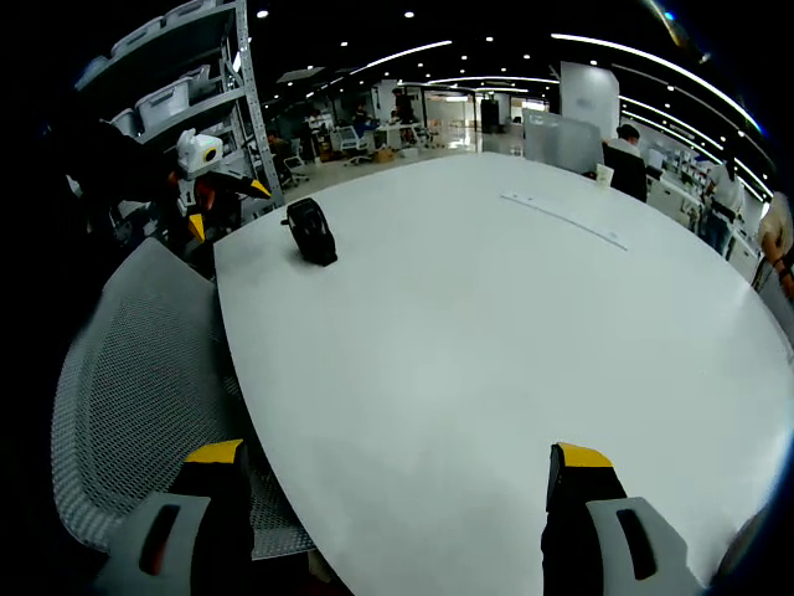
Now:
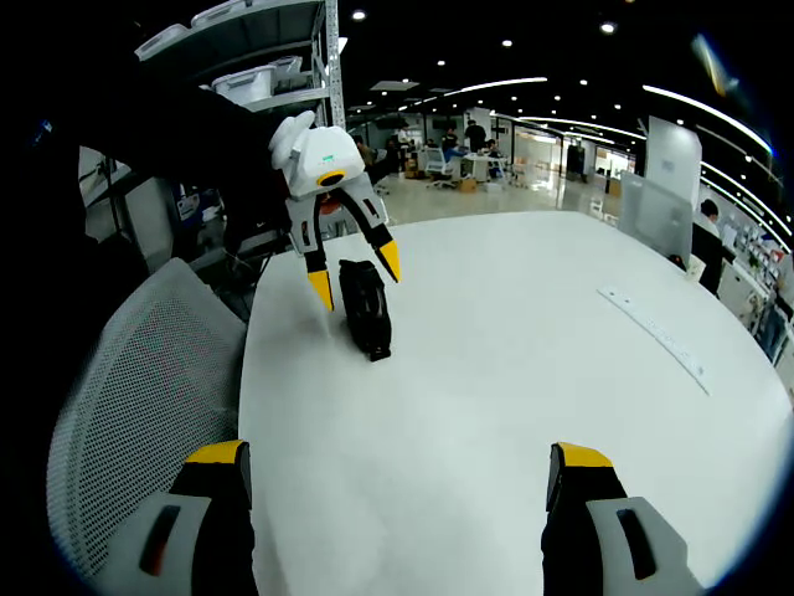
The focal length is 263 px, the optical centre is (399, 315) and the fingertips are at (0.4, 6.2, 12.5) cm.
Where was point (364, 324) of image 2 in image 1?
[312, 241]
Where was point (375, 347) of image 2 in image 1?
[324, 254]
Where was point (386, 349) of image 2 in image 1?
[333, 254]
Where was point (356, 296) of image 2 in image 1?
[302, 215]
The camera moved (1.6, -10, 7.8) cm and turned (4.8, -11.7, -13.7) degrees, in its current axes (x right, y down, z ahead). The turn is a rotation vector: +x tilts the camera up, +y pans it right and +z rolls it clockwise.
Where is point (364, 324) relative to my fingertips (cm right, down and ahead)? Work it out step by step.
Match in image 1: (312, 241)
Lens distortion: too large to triangulate
Depth by eye ≈ 27.8 cm
Right of the camera = (x - centre x) × depth / focal length = (364 - 399) × 27.8 / 263 = -3.7 cm
Down from the camera = (y - centre y) × depth / focal length = (324 - 315) × 27.8 / 263 = 1.0 cm
From the fingertips = (right, down, depth) - fingertips = (-3.7, 1.0, 27.8) - (0.4, 6.2, 12.5) = (-4.1, -5.2, 15.3) cm
Between the fingers? no
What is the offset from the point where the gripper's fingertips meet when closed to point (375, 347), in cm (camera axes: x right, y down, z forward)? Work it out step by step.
Match in image 1: (324, 254)
Lens distortion: small
Without the rotation = (324, 254) rotated by (-4.8, 11.7, 13.7) degrees = (393, 269)
Shift in y = 269 - 347 = -78 px
Pixels from centre = 269 - 315 = -46 px
Depth = (focal length × move down - pixels from centre × move ahead) / shift = (263 × (-10) - (-46) × 7.8) / (-78) = (-2630 - (-358.8)) / (-78) = -2271.2 / (-78) = 29.1 cm
Right of the camera = (x - centre x) × depth / focal length = (375 - 399) × 29.1 / 263 = -2.7 cm
Down from the camera = (y - centre y) × depth / focal length = (347 - 315) × 29.1 / 263 = 3.5 cm
From the fingertips = (right, down, depth) - fingertips = (-2.7, 3.5, 29.1) - (0.4, 6.2, 12.5) = (-3.1, -2.7, 16.6) cm
Between the fingers? no
